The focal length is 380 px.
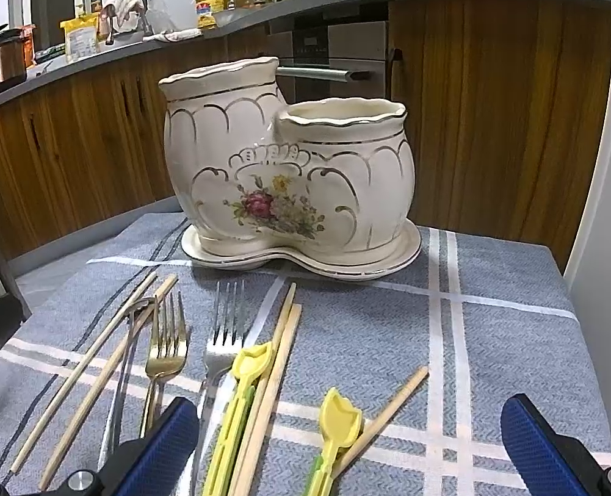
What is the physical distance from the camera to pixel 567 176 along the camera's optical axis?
0.346 meters

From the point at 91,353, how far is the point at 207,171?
0.476 feet

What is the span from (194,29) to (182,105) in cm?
136.1

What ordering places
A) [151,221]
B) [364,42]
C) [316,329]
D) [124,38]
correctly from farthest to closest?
[124,38], [364,42], [151,221], [316,329]

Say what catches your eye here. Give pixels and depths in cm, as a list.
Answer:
- gold fork (165, 343): 22.7 cm
- cream ceramic two-pot utensil holder (284, 171): 22.4 cm
- grey-blue checked cloth (503, 337): 20.3 cm
- silver fork (223, 343): 22.4 cm

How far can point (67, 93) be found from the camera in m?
1.161

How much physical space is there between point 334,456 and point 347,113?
21.5 centimetres

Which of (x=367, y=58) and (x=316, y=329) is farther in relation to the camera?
(x=367, y=58)

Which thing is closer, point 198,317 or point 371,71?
point 198,317

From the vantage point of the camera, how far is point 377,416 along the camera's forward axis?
0.167 meters

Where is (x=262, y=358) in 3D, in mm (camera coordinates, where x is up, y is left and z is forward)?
(-61, 25, 203)

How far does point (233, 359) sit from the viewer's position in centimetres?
21.2

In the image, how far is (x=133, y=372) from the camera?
0.684ft

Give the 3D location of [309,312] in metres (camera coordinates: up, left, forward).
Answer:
(-0.042, -0.002, 0.243)

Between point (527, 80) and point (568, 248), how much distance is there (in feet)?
0.681

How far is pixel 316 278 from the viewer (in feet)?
0.898

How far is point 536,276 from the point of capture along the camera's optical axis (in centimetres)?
25.1

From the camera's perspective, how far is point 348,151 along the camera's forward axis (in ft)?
0.671
